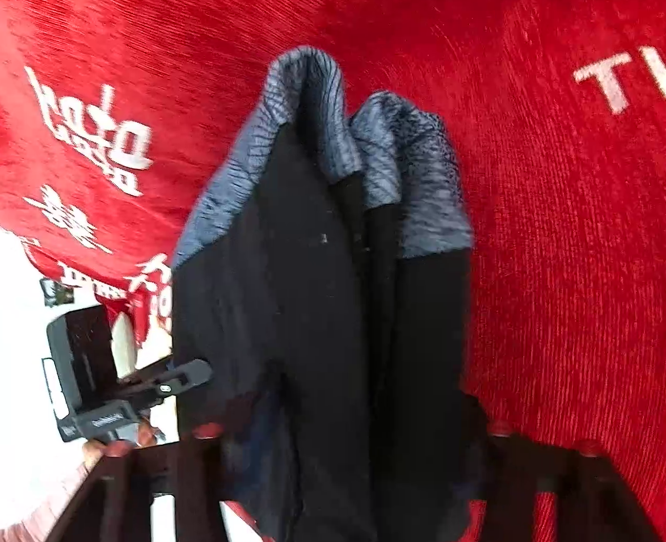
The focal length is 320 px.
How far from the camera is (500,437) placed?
7.3 centimetres

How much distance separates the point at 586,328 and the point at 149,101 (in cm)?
24.3

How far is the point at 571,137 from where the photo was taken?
3.58 inches

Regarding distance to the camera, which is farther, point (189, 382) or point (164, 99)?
point (189, 382)

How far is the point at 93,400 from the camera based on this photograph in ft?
0.653

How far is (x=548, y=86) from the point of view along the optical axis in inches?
3.74

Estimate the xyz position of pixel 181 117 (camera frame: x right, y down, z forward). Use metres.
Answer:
(-0.095, -0.095, 0.170)

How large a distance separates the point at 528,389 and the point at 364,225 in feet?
0.298

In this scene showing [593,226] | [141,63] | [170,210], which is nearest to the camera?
[593,226]

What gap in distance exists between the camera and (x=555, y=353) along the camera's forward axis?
99 millimetres

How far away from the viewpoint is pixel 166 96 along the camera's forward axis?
14.8 cm

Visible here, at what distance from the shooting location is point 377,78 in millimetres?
142

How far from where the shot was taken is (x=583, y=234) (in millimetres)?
91

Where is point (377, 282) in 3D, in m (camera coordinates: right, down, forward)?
(0.014, 0.003, 0.102)

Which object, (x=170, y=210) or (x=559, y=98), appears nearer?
(x=559, y=98)

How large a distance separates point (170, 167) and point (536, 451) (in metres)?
0.288

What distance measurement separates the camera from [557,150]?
3.78 inches

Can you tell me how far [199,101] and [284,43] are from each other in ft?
0.218

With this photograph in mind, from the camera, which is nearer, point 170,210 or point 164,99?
point 164,99

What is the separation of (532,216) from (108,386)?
328mm

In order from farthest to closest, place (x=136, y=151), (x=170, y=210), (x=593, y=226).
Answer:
(x=170, y=210) > (x=136, y=151) > (x=593, y=226)

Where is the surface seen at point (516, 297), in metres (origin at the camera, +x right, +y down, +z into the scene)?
(0.072, 0.010, 0.113)
